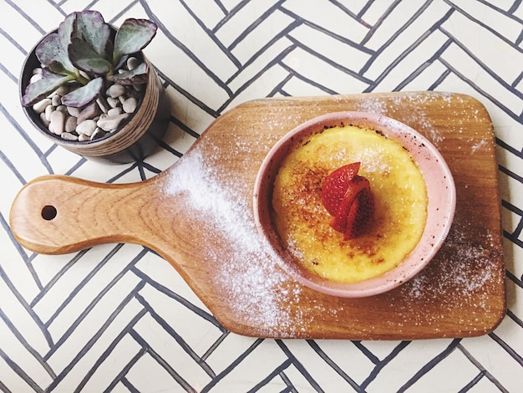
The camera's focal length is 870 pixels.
Q: Could you tell me how far apart the creme brulee dessert seen at (317,221) and the ceramic planter pot seen at (127,133) really are (cm)? Just the number.
A: 12.8
Q: Check: pixel (174,273) nearer than 100 cm to camera?
A: Yes.
Q: How much distance lies between the dessert in bowl seen at (353,202) and pixel (174,273), point to point (cm)? Just the number.
A: 14.2
Q: the depth at the creme brulee dessert seen at (317,221) (cm)? Just the number.
A: 52.9
Q: Tell me how far into the scene the white pebble seen at (111,122) sits, measured from the camera. (in cm) Just the number.
A: 53.0
Q: Which one's nearer, pixel (332,59) or the dessert in bowl seen at (353,202)?
A: dessert in bowl seen at (353,202)
